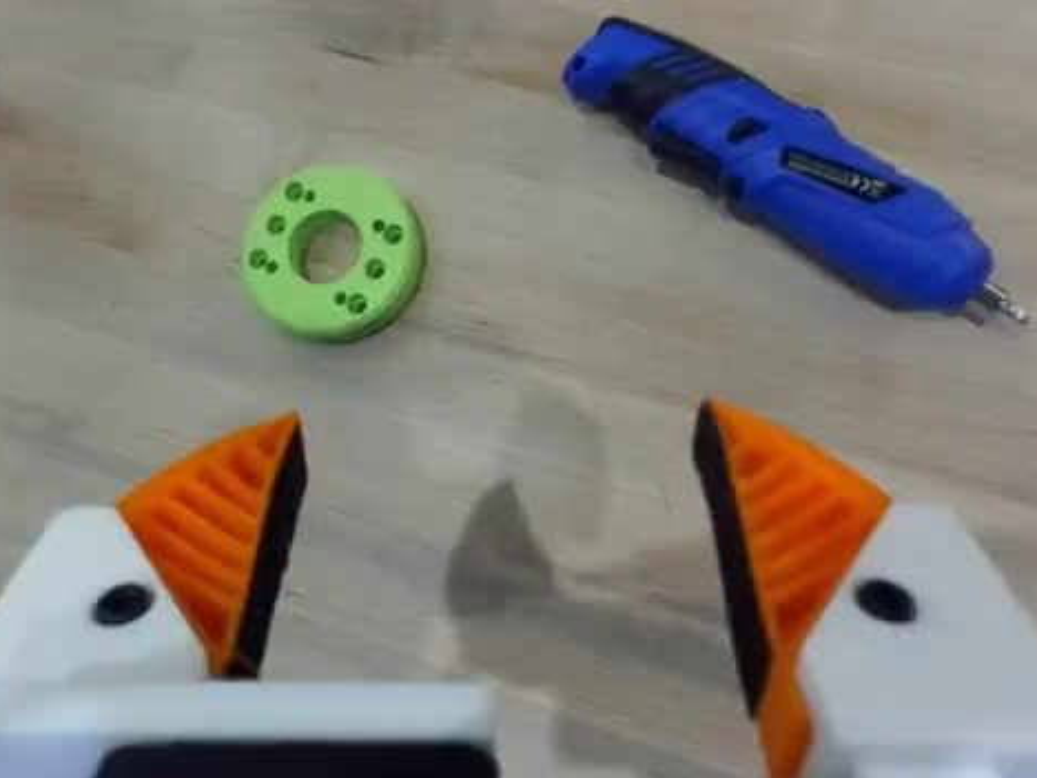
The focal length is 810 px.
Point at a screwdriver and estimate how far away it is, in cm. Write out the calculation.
Position in the image: (781, 160)
Edges: (588, 40), (1026, 321)
Apparent span = √((1026 - 588)² + (321 - 40)²) = 520 px
True span ≈ 23.6 cm
Distance from the camera = focal length · true span / apparent span = 810 · 23.6 / 520 = 36.8 cm
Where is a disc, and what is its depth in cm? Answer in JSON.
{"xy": [333, 249], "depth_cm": 41.7}
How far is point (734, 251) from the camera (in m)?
0.39
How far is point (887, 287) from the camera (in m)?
0.35
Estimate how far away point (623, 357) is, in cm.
38.8
